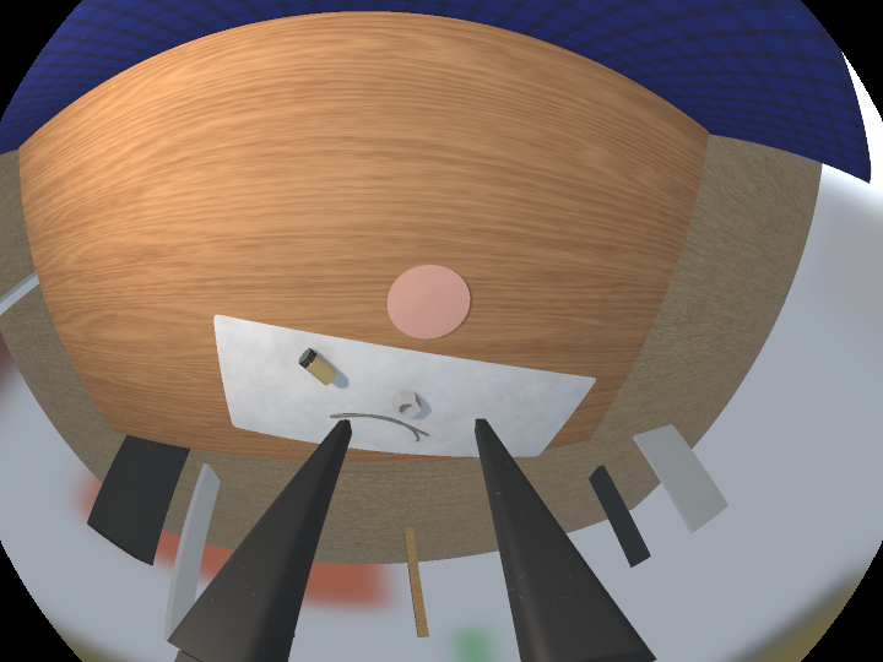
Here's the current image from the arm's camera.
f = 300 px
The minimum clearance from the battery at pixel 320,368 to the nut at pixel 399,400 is 3.9 in.
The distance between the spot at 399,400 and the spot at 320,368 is 4.9 in.
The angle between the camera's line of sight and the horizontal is 56°.
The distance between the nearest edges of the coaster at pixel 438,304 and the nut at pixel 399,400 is 3.9 in.
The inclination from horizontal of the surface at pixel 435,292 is 0°.
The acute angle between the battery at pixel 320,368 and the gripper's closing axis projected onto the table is 56°.
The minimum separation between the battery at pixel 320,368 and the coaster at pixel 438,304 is 4.3 in.
